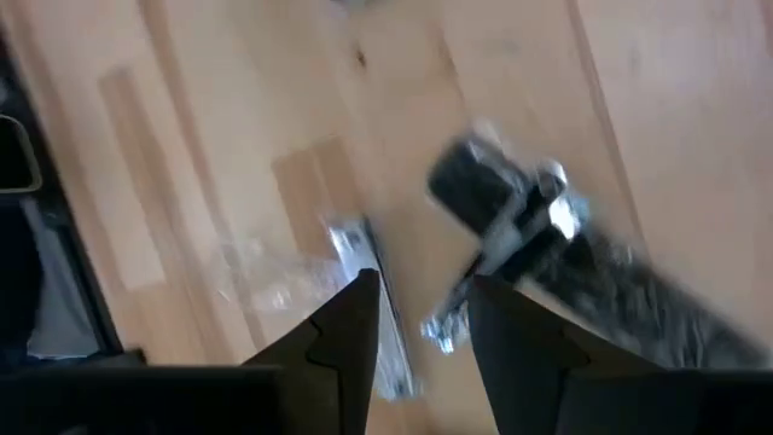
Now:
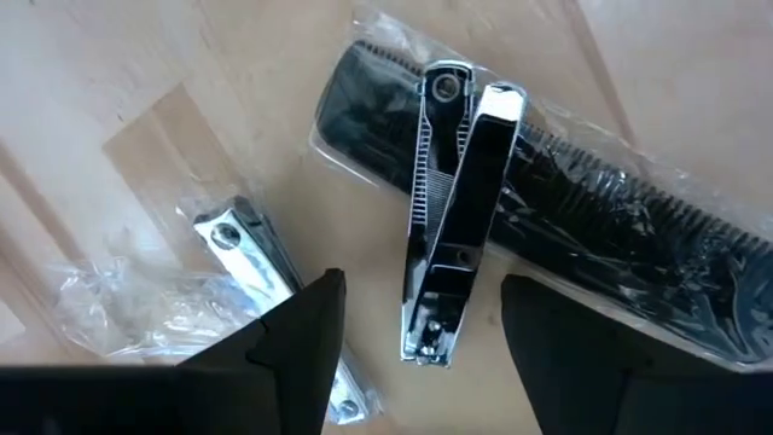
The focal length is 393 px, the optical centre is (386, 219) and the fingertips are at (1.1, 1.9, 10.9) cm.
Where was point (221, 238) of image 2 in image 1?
[343, 238]
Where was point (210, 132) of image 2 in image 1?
[351, 170]
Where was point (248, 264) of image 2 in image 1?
[358, 257]
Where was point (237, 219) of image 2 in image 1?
[362, 230]
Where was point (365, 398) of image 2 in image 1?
[413, 382]
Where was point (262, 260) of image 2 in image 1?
[371, 259]
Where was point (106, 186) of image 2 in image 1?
[263, 190]
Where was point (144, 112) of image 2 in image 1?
[306, 149]
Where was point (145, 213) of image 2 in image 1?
[286, 212]
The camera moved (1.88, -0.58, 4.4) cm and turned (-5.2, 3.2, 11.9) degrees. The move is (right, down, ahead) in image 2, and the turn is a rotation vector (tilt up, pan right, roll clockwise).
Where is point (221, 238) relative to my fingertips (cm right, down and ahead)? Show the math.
Match in image 1: (343, 238)
Lens distortion: small
With the camera's turn undone = (343, 238) rotated by (5.2, -3.2, -11.9) degrees = (322, 213)
Parallax in x = 322 - 221 = 101 px
Pixels from centre = 322 - 386 = -64 px
Depth = (focal length · move right - pixels from centre · move ahead) / parallax = (393 · 1.88 - (-64) · 4.4) / 101 = (738.84 - (-281.6)) / 101 = 1020.44 / 101 = 10.1 cm
Right of the camera = (x - centre x) · depth / focal length = (221 - 386) · 10.1 / 393 = -4.2 cm
Down from the camera = (y - centre y) · depth / focal length = (238 - 219) · 10.1 / 393 = 0.5 cm
Offset = (right, down, depth) - fingertips = (-4.2, 0.5, 10.1) - (1.1, 1.9, 10.9) = (-5.3, -1.4, -0.8) cm
Between the fingers? no
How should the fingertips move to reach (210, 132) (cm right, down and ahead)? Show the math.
Match in image 1: (351, 170)
Lens distortion: small
With the camera's turn undone = (351, 170) rotated by (5.2, -3.2, -11.9) degrees = (315, 144)
Parallax in x = 315 - 210 = 105 px
Pixels from centre = 315 - 386 = -71 px
Depth = (focal length · move right - pixels from centre · move ahead) / parallax = (393 · 1.88 - (-71) · 4.4) / 105 = (738.84 - (-312.4)) / 105 = 1051.24 / 105 = 10.0 cm
Right of the camera = (x - centre x) · depth / focal length = (210 - 386) · 10.0 / 393 = -4.5 cm
Down from the camera = (y - centre y) · depth / focal length = (132 - 219) · 10.0 / 393 = -2.2 cm
Offset = (right, down, depth) - fingertips = (-4.5, -2.2, 10.0) - (1.1, 1.9, 10.9) = (-5.6, -4.1, -0.9) cm
Between the fingers? no
